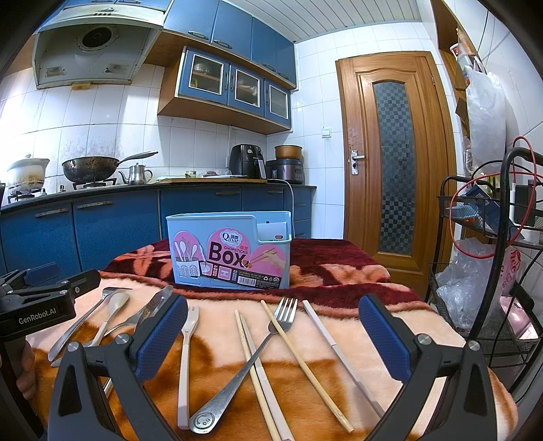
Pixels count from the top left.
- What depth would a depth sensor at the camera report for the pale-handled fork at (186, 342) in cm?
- approximately 16 cm
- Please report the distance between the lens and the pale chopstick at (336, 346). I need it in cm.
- approximately 16 cm
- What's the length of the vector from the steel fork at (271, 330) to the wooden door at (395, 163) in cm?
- approximately 144 cm
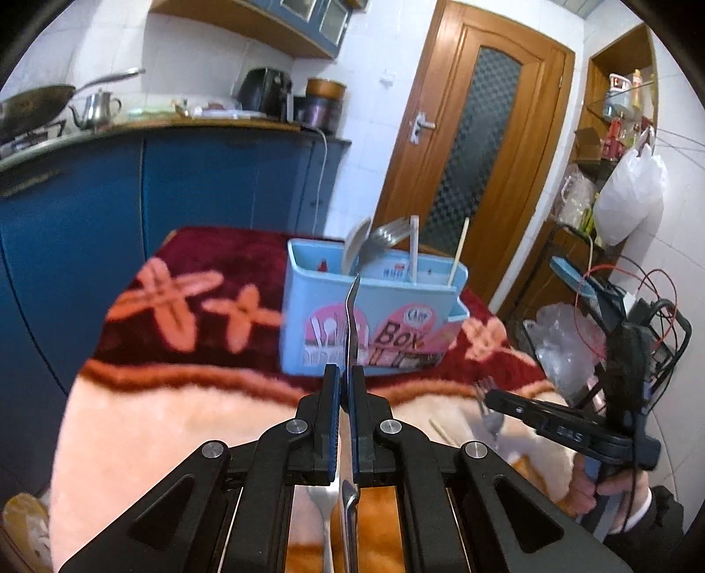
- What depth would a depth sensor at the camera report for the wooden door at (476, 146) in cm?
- approximately 115 cm
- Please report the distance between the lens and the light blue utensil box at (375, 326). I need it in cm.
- approximately 23 cm
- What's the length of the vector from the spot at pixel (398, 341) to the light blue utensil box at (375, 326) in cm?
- approximately 3 cm
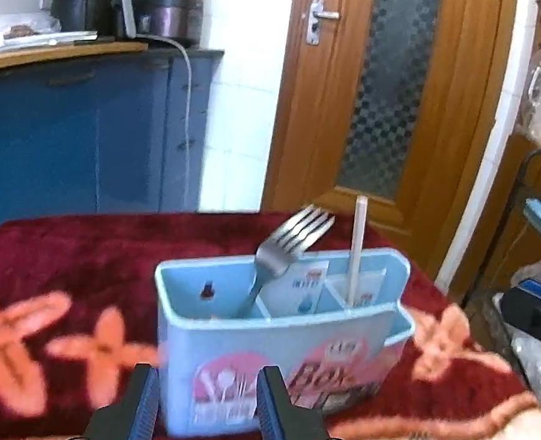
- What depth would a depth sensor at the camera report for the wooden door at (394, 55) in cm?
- approximately 132 cm
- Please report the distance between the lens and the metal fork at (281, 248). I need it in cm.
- approximately 25 cm
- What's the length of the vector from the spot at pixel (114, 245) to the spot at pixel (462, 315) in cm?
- approximately 44 cm
